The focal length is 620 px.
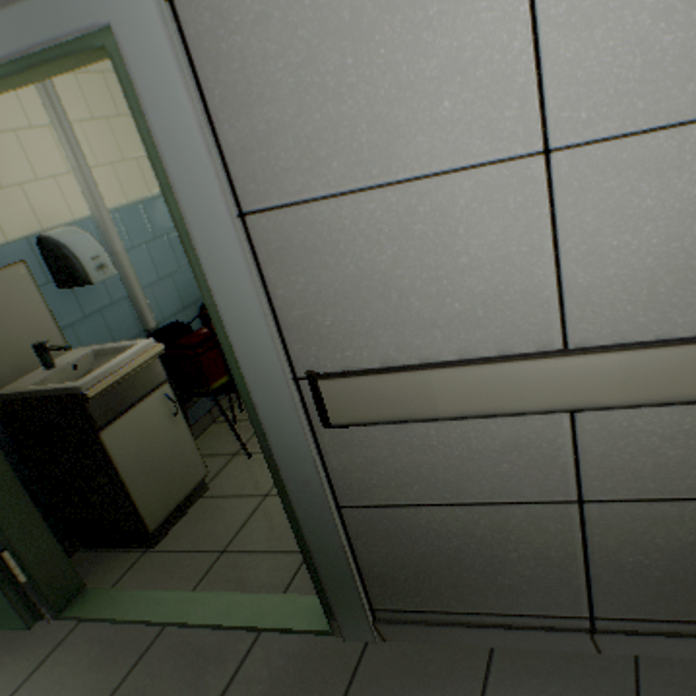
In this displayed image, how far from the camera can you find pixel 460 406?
5.70 ft

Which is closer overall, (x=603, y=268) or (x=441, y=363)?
(x=603, y=268)

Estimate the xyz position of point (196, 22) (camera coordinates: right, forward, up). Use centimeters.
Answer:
(-34, 165, 74)

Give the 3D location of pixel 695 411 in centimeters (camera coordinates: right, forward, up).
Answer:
(92, 155, -17)

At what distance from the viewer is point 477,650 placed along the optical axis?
2.10 metres

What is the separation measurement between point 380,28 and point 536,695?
6.40 feet

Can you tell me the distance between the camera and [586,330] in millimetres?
1575

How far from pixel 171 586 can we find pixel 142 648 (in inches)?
15.7

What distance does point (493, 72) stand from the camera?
4.76 feet

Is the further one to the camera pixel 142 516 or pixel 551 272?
pixel 142 516

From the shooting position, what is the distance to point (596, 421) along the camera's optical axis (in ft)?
5.43

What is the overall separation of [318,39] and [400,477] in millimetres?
1199

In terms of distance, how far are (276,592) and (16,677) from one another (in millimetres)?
1173

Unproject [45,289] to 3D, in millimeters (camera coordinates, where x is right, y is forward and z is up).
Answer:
(-1654, 3739, 281)

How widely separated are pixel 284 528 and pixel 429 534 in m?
1.39

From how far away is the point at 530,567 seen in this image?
6.30ft

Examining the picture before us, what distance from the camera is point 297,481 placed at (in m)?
2.08

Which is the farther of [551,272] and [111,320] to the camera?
[111,320]

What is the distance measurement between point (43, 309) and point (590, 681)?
10.9ft

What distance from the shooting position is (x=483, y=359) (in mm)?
1662

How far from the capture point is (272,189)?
1743mm

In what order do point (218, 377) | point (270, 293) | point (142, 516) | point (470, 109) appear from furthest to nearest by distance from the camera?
1. point (218, 377)
2. point (142, 516)
3. point (270, 293)
4. point (470, 109)

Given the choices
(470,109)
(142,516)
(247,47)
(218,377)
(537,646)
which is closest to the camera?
(470,109)
